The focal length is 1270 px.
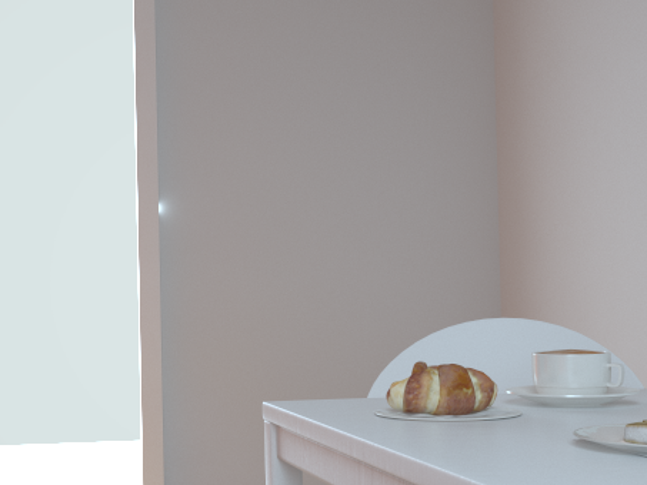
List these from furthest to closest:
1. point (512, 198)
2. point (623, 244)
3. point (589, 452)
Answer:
1. point (512, 198)
2. point (623, 244)
3. point (589, 452)

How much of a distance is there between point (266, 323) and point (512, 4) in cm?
126

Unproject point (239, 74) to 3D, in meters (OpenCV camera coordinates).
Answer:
(-0.27, -0.53, 4.00)

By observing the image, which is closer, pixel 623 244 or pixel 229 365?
pixel 623 244

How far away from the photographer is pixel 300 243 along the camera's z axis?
403 cm

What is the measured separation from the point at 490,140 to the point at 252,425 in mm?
1209

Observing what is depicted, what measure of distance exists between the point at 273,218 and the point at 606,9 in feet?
3.84

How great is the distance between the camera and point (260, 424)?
3.97 meters

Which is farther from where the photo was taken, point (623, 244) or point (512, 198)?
point (512, 198)

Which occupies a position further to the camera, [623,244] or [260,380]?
[260,380]

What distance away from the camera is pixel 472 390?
1.46 meters

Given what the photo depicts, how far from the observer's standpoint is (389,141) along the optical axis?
4.12 metres

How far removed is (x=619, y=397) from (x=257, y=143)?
2551mm

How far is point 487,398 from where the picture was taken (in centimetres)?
148

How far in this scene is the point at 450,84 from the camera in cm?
418

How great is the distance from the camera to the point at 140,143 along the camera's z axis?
3871 mm

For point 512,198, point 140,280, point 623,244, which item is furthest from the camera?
point 512,198

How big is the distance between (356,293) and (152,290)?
2.17 ft

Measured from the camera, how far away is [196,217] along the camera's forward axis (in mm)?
3940

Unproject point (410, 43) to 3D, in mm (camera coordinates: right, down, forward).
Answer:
(275, -641, 4149)

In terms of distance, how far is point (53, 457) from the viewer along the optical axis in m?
15.2

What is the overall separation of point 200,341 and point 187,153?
1.94 ft

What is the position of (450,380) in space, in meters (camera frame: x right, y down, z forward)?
(0.14, 0.16, 1.45)
